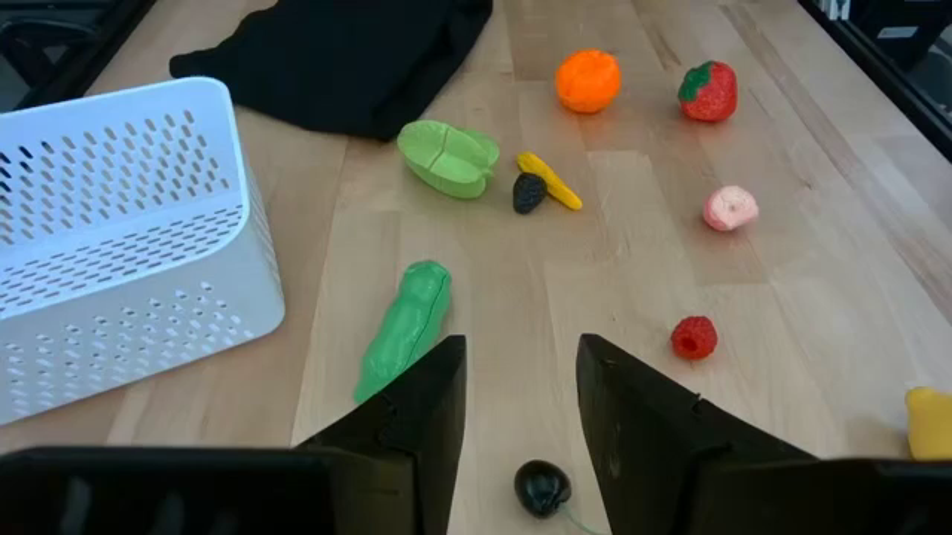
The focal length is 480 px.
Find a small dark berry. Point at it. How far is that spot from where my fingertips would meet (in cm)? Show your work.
Where the fingertips would meet: pixel (525, 356), depth ~ 11.0 cm
Small dark berry: pixel (530, 190), depth ~ 32.7 cm
Forward = object depth - fingertip depth = 32.7 - 11.0 = 21.7 cm
Right of the fingertips ~ 2.4 cm
Down from the fingertips ~ -7.4 cm
Distance = sqrt(forward**2 + right**2 + down**2) = sqrt(21.7**2 + 2.4**2 + (-7.4)**2) = 23.1 cm
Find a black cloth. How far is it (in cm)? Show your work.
Location: (338, 66)
Edges: (170, 69), (455, 69)
Span in the image = 455 - 170 = 285 px
True span ~ 24.6 cm
Distance from the camera = focal length * true span / span in the image = 480 * 24.6 / 285 = 41.4 cm
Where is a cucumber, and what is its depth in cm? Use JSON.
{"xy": [408, 333], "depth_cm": 24.6}
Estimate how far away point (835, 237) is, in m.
0.32
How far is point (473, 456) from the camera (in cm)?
23.5
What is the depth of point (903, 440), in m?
0.24
